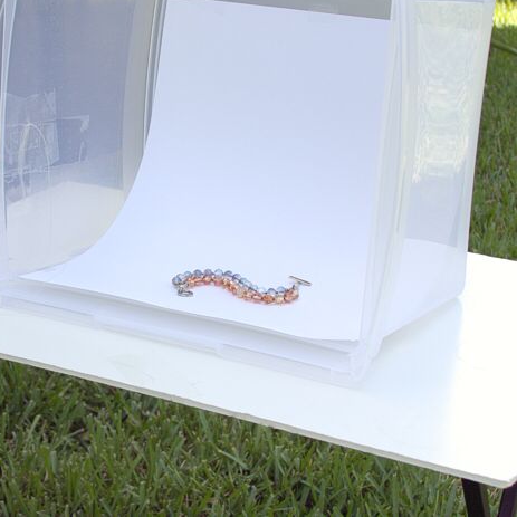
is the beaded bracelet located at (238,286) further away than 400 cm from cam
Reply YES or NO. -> NO
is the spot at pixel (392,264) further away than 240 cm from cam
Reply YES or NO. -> NO
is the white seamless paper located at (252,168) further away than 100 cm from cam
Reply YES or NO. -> YES
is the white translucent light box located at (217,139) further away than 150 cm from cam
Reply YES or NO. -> YES
